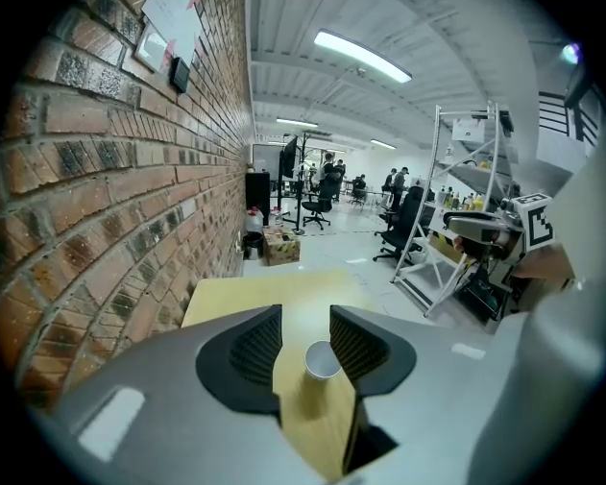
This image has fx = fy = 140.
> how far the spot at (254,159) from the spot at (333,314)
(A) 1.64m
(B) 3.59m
(B) 3.59m
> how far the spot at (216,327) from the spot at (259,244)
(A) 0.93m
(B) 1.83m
(B) 1.83m
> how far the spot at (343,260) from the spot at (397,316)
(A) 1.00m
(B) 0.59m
(A) 1.00m
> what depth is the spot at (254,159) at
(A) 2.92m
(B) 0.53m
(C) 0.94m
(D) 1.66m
(A) 2.92m
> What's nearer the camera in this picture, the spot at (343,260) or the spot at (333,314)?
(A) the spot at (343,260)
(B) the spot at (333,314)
(B) the spot at (333,314)
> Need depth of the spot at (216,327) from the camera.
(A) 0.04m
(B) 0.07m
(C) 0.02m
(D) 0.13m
(B) 0.07m
